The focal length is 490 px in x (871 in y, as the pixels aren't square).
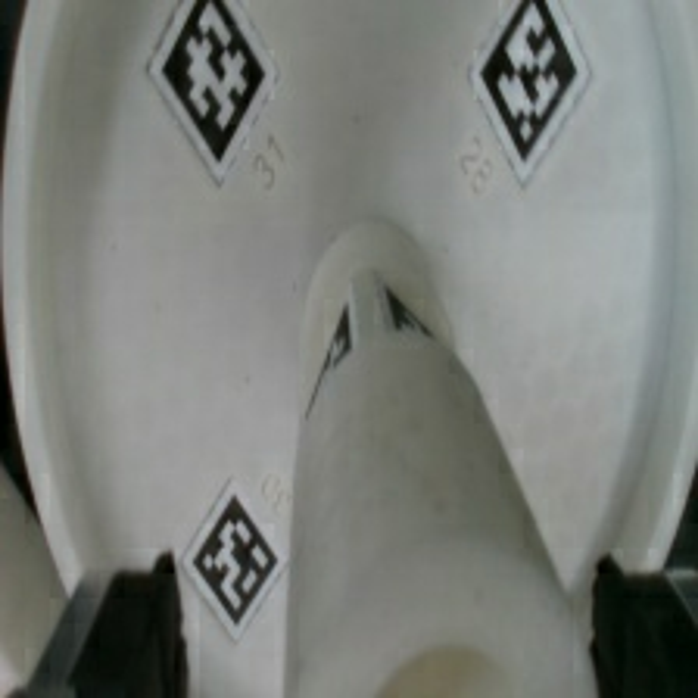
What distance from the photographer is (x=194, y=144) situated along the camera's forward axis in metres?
0.143

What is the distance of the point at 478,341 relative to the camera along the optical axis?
0.158 metres

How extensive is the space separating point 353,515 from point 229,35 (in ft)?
0.326

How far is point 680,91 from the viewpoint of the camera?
0.141 metres

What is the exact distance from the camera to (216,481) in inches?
6.41

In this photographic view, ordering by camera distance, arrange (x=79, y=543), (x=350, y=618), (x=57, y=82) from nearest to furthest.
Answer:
(x=350, y=618) → (x=57, y=82) → (x=79, y=543)

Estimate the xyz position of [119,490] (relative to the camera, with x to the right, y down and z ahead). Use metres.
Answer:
(-0.076, 0.027, 0.161)

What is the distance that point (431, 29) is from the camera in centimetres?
14.0

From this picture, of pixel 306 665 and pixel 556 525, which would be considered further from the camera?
pixel 556 525

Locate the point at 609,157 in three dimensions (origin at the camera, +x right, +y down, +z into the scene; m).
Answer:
(0.077, -0.032, 0.150)

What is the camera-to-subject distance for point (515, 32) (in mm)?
142

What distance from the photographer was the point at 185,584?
0.169 m

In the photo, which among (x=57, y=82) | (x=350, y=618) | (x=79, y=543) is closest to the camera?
(x=350, y=618)

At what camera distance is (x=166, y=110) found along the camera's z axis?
140mm

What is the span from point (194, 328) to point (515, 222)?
0.331ft

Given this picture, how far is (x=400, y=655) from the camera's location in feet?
0.201

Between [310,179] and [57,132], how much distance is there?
2.70 inches

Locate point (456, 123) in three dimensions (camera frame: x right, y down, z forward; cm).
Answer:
(3.0, -3.7, 14.6)

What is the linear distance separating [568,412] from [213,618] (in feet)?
0.418

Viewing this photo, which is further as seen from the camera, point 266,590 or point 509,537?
point 266,590

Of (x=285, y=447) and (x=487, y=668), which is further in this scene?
(x=285, y=447)

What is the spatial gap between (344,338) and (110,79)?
0.081m

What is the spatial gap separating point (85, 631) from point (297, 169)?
3.71 inches
